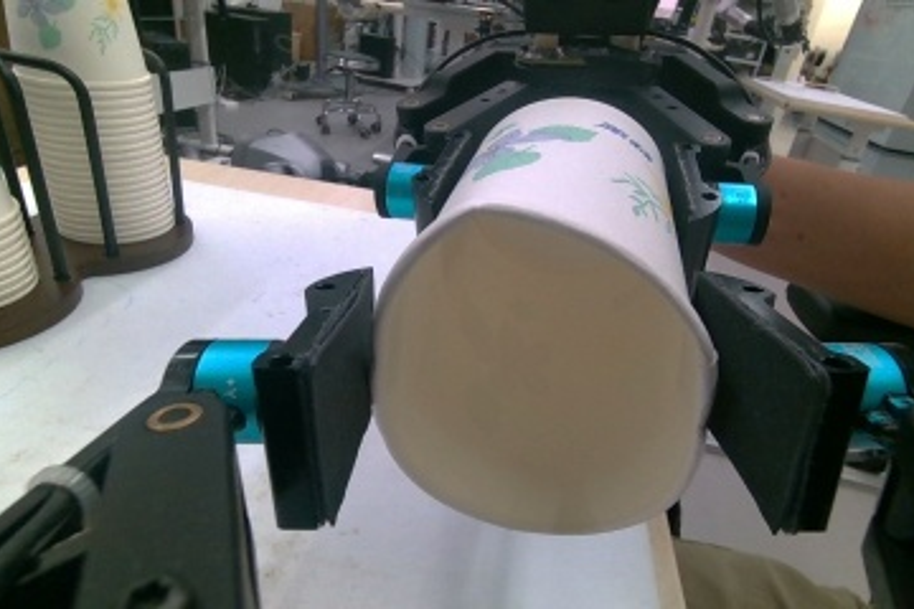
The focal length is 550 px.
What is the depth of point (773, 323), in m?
0.080
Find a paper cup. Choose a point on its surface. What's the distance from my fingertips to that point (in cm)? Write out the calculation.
Where the fingertips would meet: pixel (529, 341), depth ≈ 11.4 cm
Paper cup: pixel (544, 351), depth ≈ 8.5 cm
Ahead = object depth - fingertip depth = 8.5 - 11.4 = -2.9 cm
Right of the fingertips ≈ 0.0 cm
Down from the fingertips ≈ 0.0 cm
Distance = √(ahead² + right² + down²) = √((-2.9)² + 0.0² + 0.0²) = 2.9 cm
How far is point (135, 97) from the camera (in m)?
0.346
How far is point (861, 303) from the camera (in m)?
0.303
